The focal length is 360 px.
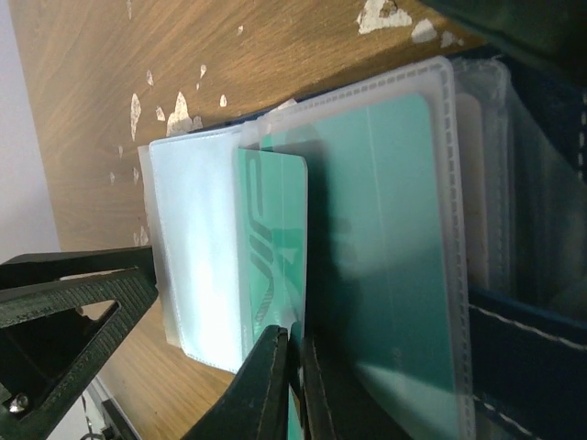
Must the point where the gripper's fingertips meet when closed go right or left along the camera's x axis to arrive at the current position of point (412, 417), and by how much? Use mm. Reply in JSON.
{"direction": "right", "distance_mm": 26}

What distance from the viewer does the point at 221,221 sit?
0.407ft

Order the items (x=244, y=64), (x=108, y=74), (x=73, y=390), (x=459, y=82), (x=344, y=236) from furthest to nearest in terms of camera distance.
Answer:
1. (x=108, y=74)
2. (x=73, y=390)
3. (x=244, y=64)
4. (x=344, y=236)
5. (x=459, y=82)

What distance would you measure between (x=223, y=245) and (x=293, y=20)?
2.89 inches

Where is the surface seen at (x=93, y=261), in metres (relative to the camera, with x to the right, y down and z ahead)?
(-0.100, 0.020, 0.177)

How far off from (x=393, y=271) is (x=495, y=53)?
4.3 centimetres

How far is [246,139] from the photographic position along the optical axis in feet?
0.36

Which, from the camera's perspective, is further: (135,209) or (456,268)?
(135,209)

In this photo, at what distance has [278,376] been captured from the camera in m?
0.07

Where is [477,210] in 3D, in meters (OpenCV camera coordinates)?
(0.032, -0.002, 0.064)

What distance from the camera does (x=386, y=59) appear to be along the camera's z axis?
77mm

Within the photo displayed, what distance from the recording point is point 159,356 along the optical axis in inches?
9.59

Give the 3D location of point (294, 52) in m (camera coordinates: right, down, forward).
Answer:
(0.000, -0.046, 0.098)

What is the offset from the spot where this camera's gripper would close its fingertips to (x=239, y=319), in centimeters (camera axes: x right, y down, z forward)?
(-2.0, 0.2, 3.1)

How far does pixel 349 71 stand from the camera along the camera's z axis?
8.5 cm

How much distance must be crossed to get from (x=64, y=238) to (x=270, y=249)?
47.7cm

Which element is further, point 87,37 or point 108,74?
point 87,37

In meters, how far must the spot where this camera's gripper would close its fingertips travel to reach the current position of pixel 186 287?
0.07

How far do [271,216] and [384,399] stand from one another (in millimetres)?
52

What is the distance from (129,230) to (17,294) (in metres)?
0.11

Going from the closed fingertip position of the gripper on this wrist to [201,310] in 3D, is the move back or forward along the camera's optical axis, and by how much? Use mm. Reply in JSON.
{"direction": "forward", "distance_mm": 48}

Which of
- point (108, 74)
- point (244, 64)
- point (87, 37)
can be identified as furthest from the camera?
point (87, 37)

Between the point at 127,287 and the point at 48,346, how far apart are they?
0.05 metres

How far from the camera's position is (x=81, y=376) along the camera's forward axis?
144mm

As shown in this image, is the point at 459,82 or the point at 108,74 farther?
the point at 108,74

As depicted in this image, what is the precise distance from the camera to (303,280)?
8.7cm

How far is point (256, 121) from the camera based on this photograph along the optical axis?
0.11 metres
